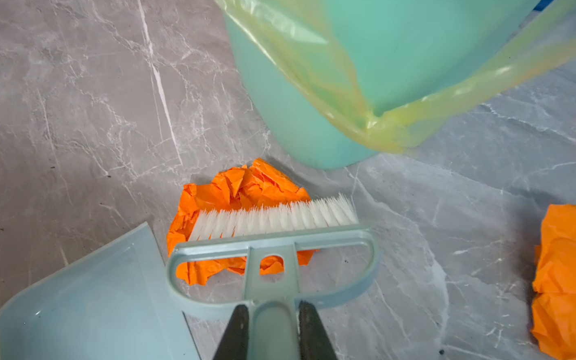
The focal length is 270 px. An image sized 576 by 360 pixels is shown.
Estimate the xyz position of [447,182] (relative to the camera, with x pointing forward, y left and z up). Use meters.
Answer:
(0.247, -0.138, -0.001)

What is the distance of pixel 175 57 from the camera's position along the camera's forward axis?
0.306 meters

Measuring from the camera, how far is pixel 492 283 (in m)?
0.215

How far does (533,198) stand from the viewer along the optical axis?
24.2 cm

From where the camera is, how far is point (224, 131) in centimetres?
26.6

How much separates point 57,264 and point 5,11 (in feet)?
1.213

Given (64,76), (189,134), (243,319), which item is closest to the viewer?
(243,319)

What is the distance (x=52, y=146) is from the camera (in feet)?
0.849

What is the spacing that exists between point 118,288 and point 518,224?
1.046 feet

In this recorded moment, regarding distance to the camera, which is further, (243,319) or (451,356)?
(451,356)

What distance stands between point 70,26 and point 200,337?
0.389m

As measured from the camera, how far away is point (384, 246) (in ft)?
0.738

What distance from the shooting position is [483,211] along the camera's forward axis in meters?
0.237

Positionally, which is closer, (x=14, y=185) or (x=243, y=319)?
(x=243, y=319)

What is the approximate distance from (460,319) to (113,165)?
1.008 ft

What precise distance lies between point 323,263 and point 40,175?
0.883 feet

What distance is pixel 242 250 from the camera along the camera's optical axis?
0.450 ft

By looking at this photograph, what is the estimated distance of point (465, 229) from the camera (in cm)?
23.1

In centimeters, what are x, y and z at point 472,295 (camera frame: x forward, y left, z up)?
(21.2, -13.3, -7.7)

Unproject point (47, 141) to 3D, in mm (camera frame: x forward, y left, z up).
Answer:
(261, 242, 37)

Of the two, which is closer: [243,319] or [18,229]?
[243,319]

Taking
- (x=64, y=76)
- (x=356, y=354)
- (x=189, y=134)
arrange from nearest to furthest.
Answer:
(x=356, y=354) → (x=189, y=134) → (x=64, y=76)

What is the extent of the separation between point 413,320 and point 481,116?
0.641ft
